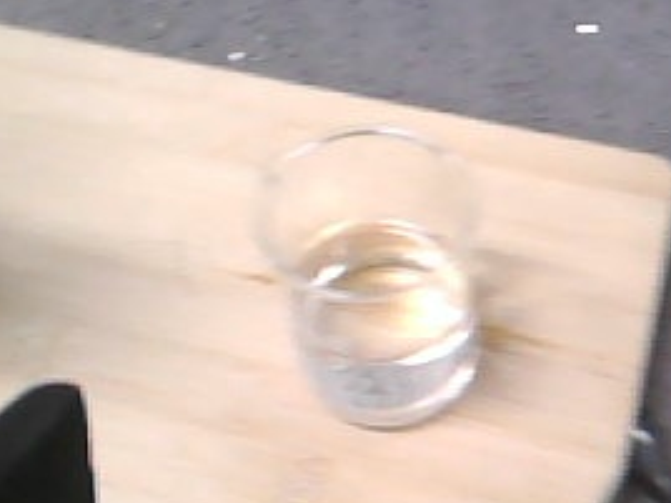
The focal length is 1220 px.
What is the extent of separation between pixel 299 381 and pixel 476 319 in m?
0.05

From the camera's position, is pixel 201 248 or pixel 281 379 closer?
pixel 281 379

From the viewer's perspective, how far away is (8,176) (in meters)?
0.36

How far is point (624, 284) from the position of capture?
32.0 cm

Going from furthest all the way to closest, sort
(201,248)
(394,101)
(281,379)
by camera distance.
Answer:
(394,101), (201,248), (281,379)

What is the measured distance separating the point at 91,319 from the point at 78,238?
0.03 metres

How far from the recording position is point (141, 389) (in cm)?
31.6

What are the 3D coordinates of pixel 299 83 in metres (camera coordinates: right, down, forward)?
(-0.012, -0.055, 0.402)

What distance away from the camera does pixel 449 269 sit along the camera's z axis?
0.28 m

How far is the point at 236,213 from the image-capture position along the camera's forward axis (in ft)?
1.14

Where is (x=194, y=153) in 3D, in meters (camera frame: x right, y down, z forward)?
(-0.041, -0.029, 0.363)

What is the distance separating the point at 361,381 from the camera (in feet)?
0.94

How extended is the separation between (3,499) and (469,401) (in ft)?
0.71

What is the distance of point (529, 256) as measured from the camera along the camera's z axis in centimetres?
32.8

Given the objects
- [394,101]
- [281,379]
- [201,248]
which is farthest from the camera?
[394,101]

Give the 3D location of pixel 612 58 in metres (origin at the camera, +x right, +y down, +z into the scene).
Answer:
(0.092, -0.064, 0.397)

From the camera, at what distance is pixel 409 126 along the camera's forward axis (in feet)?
1.19

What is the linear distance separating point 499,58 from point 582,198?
0.267 ft

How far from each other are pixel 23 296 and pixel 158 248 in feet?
0.12

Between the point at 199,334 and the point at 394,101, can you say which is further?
the point at 394,101

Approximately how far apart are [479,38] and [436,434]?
0.527 ft

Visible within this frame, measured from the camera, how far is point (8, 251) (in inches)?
13.69
